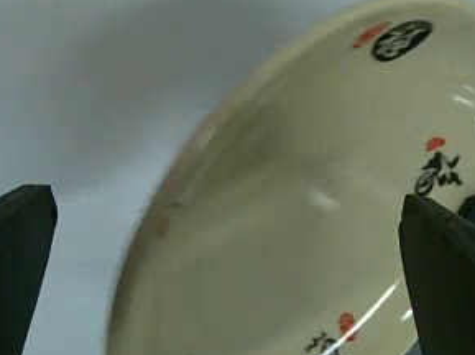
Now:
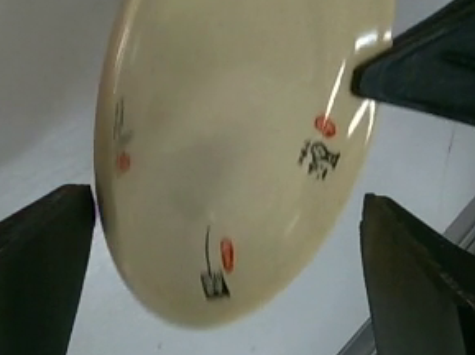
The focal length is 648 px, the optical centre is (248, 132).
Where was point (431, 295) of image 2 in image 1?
on the gripper
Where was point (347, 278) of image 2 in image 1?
hidden
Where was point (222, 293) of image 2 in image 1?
moved
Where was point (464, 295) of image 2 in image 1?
on the gripper
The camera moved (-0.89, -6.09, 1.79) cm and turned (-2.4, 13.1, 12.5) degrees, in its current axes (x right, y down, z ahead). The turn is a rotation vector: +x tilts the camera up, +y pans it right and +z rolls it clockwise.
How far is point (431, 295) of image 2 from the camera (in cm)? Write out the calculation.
In image 1: it moves with the camera, so can't triangulate
Estimated depth ≈ 9.0 cm
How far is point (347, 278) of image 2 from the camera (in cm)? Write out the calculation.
In image 1: hidden, so can't triangulate
Estimated depth ≈ 45.3 cm
